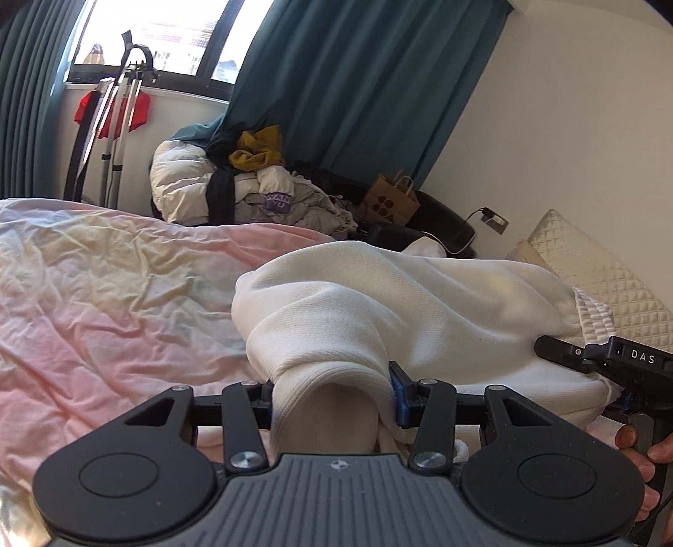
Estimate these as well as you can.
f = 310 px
Q1. Relative to the quilted cream pillow at 597,269, how far back does the point at 529,228 sit in metres? Reply in plain English.
A1. 0.40 m behind.

Q2. From where this photo was taken, how far away is the stand at 122,122 in metres? Reply in plain English.
A2. Close to 0.99 m.

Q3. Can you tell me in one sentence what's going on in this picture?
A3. Black grippers are holding up a piece of white fabric over a bed with a pastel cover, in a room with teal curtains, a metal stand by the window and a heap of clothes in the background.

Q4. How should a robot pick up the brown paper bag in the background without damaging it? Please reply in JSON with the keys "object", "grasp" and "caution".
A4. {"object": "brown paper bag", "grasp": "take hold of the handles at the top and lift slowly straight up", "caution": "paper can tear or crumple, so grip gently and avoid jerking in case something is inside"}

Q5. Give the 3D distance separating the brown paper bag at 391,202 and the point at 406,218. Report lengths in metres. Reply in plain English.
A5. Roughly 0.13 m in a straight line.

